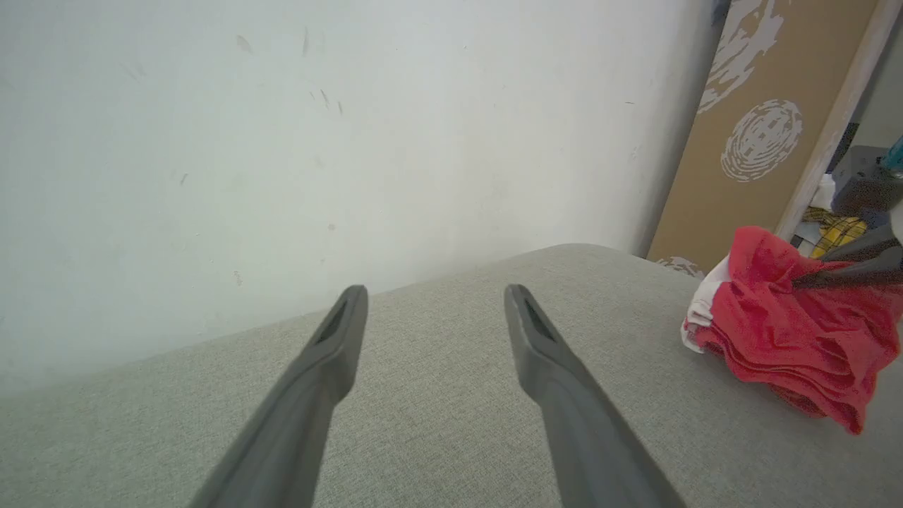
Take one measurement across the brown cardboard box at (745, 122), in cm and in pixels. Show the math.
Real span ~ 24.7 cm
Edges: (700, 105), (813, 148)
Apparent span = sqrt((813 - 700)**2 + (148 - 105)**2) = 121 px
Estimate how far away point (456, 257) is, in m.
0.647
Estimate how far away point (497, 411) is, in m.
0.233
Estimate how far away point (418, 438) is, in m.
0.211
